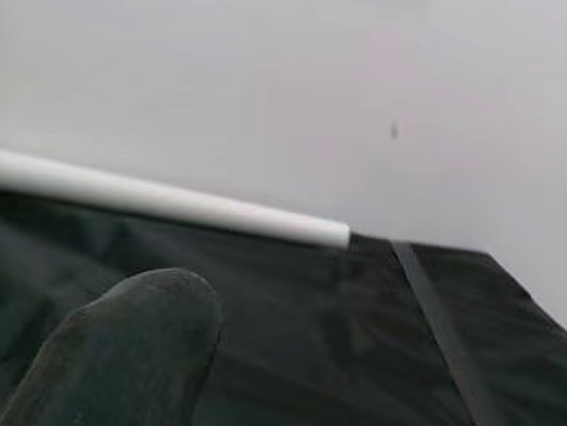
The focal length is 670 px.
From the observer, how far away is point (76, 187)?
59.7 cm

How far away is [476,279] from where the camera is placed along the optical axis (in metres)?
0.59

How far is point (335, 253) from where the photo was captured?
592mm

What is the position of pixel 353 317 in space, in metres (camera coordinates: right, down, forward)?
(0.051, 0.075, 0.479)

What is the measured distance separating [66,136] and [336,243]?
26.1cm

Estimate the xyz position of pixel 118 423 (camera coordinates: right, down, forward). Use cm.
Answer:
(-1.7, 2.2, 6.9)

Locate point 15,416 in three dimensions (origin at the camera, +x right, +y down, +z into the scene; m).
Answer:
(-0.025, 0.019, 0.065)

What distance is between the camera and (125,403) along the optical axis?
7.1 cm

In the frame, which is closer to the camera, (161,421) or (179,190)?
(161,421)

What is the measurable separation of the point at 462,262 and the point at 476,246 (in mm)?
21

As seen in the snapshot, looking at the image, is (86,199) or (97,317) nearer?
(97,317)

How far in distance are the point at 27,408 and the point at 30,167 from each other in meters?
0.57

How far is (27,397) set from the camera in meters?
0.07

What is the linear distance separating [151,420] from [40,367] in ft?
0.04

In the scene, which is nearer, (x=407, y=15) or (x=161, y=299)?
(x=161, y=299)

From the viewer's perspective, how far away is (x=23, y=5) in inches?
22.05

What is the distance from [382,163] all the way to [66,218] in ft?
0.91

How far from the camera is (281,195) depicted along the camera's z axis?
2.047ft

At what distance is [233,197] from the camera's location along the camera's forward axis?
62.8cm

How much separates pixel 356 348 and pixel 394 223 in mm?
222

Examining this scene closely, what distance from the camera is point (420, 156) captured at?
1.970 feet
